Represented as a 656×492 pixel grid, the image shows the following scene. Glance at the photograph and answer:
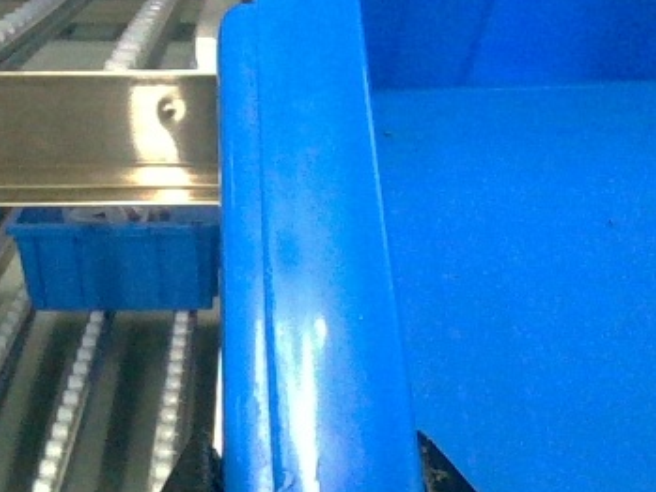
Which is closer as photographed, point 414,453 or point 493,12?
point 414,453

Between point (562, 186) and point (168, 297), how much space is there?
3.074 feet

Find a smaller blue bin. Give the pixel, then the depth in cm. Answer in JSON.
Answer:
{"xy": [117, 254], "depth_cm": 112.8}

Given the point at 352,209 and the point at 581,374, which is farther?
the point at 581,374

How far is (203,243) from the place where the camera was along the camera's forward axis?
3.770 ft

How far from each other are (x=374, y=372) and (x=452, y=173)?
8.31 inches

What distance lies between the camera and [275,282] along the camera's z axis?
0.090 meters

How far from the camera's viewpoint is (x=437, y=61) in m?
0.295

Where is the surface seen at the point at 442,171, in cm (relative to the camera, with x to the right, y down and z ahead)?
(4.1, -2.7, 28.6)

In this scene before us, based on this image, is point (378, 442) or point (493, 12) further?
point (493, 12)

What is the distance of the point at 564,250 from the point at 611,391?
0.056m

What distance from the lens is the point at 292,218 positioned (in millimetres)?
94

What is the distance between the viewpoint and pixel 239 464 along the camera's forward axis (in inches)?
3.15

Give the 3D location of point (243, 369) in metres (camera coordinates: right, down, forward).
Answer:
(-0.010, 0.014, 0.086)

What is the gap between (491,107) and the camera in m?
0.307

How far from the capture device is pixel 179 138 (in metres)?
0.524

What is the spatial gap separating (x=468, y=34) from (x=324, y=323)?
223 mm

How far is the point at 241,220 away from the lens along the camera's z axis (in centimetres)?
9.6
